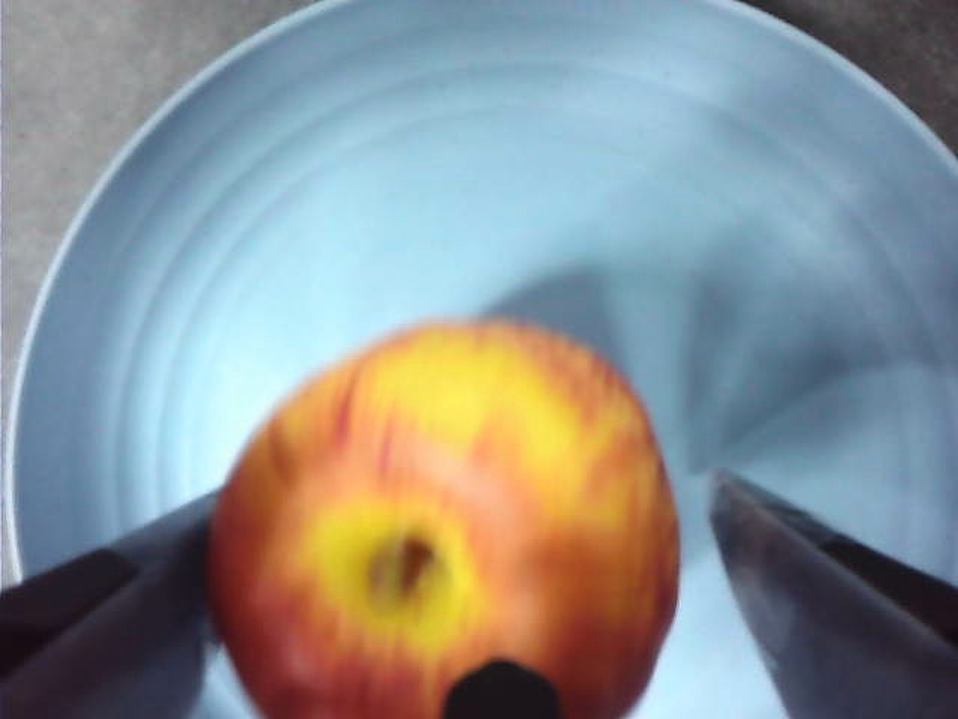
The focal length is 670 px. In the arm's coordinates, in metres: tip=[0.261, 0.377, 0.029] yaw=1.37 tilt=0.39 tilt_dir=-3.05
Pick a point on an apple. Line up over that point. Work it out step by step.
Apple: pixel (448, 554)
Spot straight below the gripper: (490, 487)
Error right in the picture ~ 0.001 m
Error up in the picture ~ 0.001 m
Picture right, in the arm's axes = (cos(yaw), sin(yaw)) = (cos(1.37), sin(1.37)) = (0.199, 0.980)
Picture up, in the arm's axes = (-sin(yaw), cos(yaw)) = (-0.980, 0.199)
Move = error right * picture right + error up * picture up = 0.001 * (0.199, 0.980) + 0.001 * (-0.980, 0.199) = (-0.001, 0.001) m
Goal = tip + move = (0.261, 0.377) + (-0.001, 0.001) = (0.260, 0.378) m
Distance to move = sqrt((-0.001)**2 + 0.001**2) = 0.001 m
Already lined up (within 0.02 m)? 0.001 < 0.02, so yes
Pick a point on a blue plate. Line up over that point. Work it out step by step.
Blue plate: pixel (448, 164)
Spot straight below the gripper: (490, 487)
Error right in the picture ~ -0.010 m
Error up in the picture ~ 0.066 m
Picture right, in the arm's axes = (cos(yaw), sin(yaw)) = (cos(1.37), sin(1.37)) = (0.199, 0.980)
Picture up, in the arm's axes = (-sin(yaw), cos(yaw)) = (-0.980, 0.199)
Move = error right * picture right + error up * picture up = -0.010 * (0.199, 0.980) + 0.066 * (-0.980, 0.199) = (-0.067, 0.003) m
Goal = tip + move = (0.261, 0.377) + (-0.067, 0.003) = (0.194, 0.380) m
Distance to move = sqrt((-0.067)**2 + 0.003**2) = 0.067 m
Already lined up (within 0.02 m)? 0.067 >= 0.02, so no
